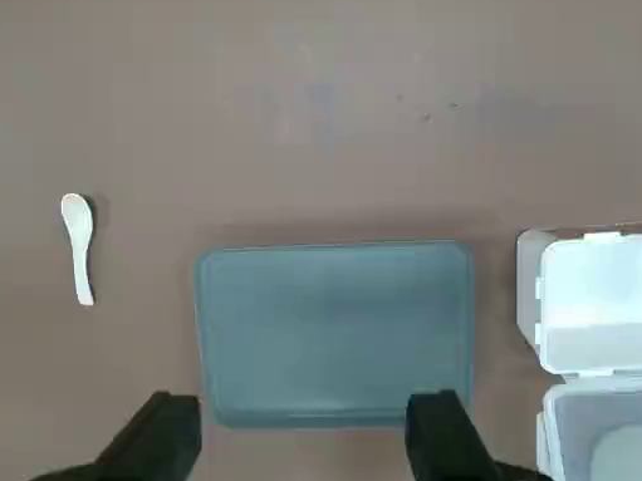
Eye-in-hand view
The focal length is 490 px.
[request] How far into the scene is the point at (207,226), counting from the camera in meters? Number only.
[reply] 0.613
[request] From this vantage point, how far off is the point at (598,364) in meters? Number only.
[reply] 0.512
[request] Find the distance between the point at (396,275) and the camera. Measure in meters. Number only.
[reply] 0.604
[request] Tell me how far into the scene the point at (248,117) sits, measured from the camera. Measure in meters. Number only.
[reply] 0.583
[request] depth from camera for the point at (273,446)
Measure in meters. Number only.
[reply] 0.676
